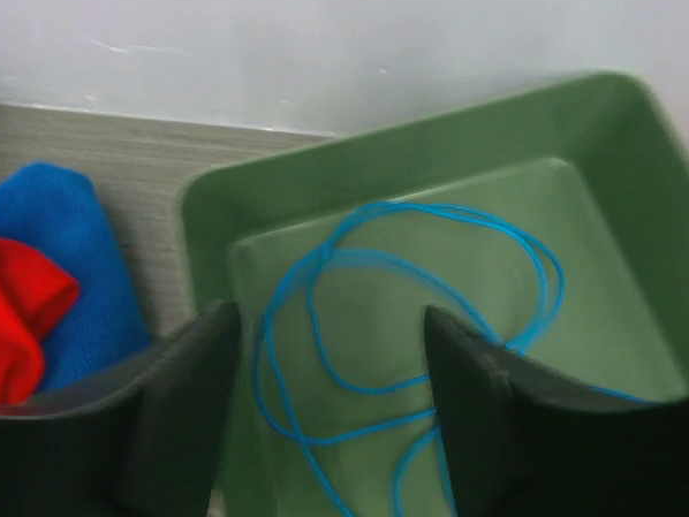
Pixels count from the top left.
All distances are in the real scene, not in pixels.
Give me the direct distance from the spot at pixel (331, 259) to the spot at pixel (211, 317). Around 89 millimeters, point to point.
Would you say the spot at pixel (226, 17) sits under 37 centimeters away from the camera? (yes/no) yes
